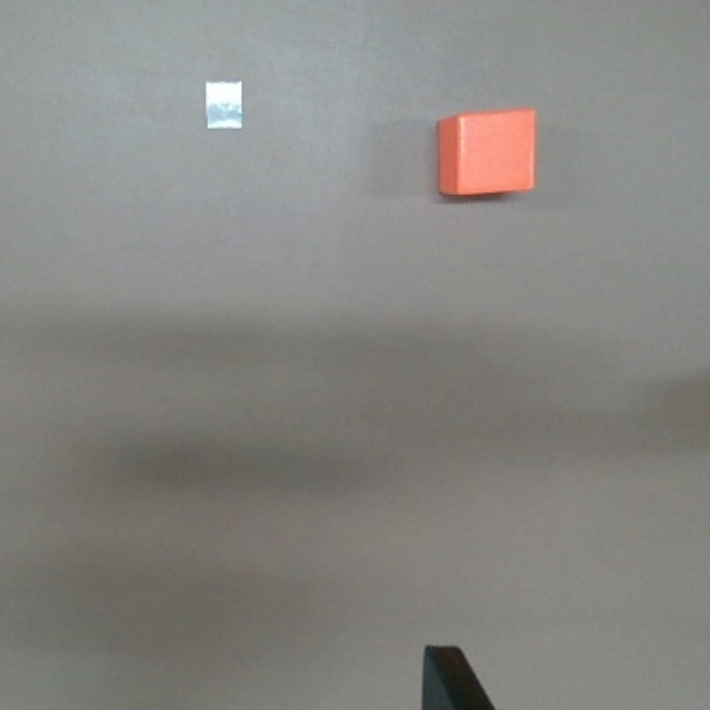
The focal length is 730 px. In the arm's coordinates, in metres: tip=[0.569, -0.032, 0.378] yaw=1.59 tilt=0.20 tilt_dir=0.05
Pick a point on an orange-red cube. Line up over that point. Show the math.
Orange-red cube: at (486, 146)
Spot straight below the gripper: (236, 323)
Offset right in the picture ≈ 0.162 m
Offset up in the picture ≈ 0.118 m
Picture right, in the arm's axes = (cos(yaw), sin(yaw)) = (cos(1.59), sin(1.59)) = (-0.019, 1.000)
Picture up, in the arm's axes = (-sin(yaw), cos(yaw)) = (-1.000, -0.019)
Move = offset right * picture right + offset up * picture up = 0.162 * (-0.019, 1.000) + 0.118 * (-1.000, -0.019) = (-0.121, 0.160) m
Target = tip + move = (0.569, -0.032) + (-0.121, 0.160) = (0.448, 0.128) m
Length of the move = sqrt((-0.121)^2 + 0.160^2) = 0.201 m
Lined up before the move (within 0.02 m)? 0.201 >= 0.02, so no
